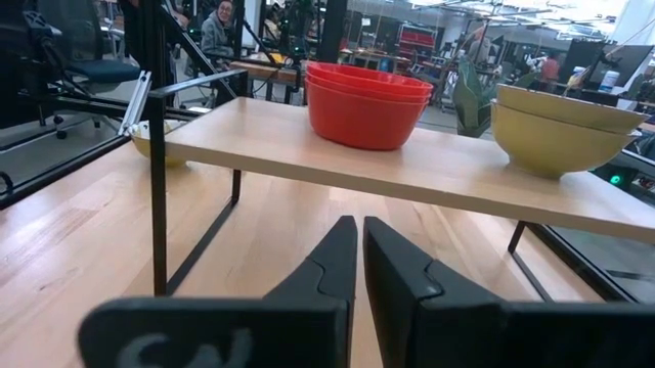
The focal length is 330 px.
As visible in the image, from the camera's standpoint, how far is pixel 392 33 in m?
2.70

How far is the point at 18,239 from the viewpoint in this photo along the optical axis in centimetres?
33.6

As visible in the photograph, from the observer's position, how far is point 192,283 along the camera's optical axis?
12.51 inches

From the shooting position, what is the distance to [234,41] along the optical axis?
203.7cm

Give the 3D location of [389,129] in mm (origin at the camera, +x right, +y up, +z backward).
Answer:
(55, 49, -294)

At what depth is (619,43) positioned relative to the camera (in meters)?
2.56

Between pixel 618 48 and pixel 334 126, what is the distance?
333.1 cm

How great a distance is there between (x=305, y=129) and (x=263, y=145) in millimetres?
75

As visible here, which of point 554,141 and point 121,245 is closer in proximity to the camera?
point 554,141

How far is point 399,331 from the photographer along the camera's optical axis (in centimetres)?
7.0

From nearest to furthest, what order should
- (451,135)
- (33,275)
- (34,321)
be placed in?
1. (34,321)
2. (33,275)
3. (451,135)

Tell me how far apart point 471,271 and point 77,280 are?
426 millimetres

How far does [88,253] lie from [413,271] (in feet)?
1.24

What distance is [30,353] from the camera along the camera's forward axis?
0.764 ft

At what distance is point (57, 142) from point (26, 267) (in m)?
2.29

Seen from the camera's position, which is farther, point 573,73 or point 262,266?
point 573,73

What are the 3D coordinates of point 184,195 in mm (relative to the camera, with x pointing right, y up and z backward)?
(-200, -16, -466)

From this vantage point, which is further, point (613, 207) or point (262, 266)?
point (262, 266)

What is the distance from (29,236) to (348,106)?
1.170ft

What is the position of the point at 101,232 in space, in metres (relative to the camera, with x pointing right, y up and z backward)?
(-0.252, -0.054, -0.367)

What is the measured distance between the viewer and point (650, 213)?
0.27 meters

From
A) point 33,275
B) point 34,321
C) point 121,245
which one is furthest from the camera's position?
point 121,245

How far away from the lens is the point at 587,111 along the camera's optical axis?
0.26m
